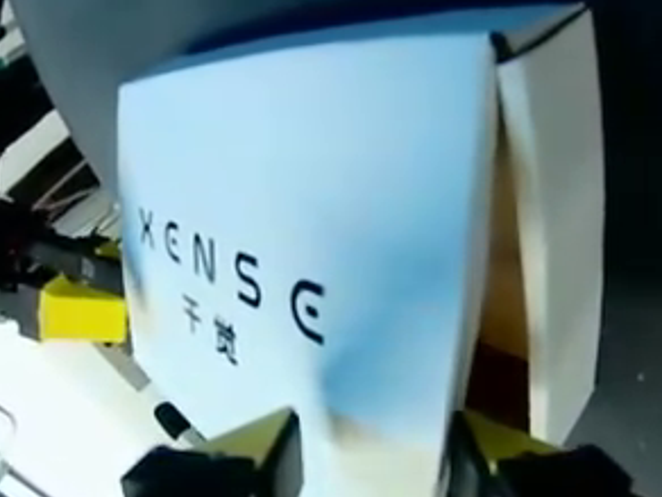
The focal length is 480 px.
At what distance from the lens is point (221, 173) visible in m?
0.14

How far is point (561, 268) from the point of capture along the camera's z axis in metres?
0.10

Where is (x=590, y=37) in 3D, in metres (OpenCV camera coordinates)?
(0.056, -0.046, 0.085)

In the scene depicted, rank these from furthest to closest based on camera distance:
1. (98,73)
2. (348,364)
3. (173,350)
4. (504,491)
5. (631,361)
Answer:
(98,73) → (173,350) → (631,361) → (348,364) → (504,491)

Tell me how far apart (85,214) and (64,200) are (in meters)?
0.11

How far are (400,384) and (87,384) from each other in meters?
3.71

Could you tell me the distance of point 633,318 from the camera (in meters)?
0.13

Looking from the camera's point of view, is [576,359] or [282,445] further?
[576,359]

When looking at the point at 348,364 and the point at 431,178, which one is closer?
the point at 431,178

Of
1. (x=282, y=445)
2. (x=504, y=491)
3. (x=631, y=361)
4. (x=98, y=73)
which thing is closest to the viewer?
(x=504, y=491)

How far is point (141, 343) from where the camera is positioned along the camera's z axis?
236mm

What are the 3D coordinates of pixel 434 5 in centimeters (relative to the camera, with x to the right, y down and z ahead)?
(2.6, -6.4, 11.1)

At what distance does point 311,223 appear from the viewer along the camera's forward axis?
113 millimetres

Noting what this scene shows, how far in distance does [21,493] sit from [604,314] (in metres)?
4.12

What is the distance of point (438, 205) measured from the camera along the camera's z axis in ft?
0.28

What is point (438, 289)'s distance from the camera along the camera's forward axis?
90 mm

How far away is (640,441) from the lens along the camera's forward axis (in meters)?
0.16

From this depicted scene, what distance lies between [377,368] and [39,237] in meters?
0.23

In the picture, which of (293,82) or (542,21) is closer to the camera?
(542,21)

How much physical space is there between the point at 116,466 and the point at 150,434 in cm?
42.0

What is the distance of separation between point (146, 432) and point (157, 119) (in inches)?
155.22

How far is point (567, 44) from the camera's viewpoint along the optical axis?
79 mm

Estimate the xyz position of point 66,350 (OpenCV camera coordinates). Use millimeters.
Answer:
(-1933, 751, 3031)
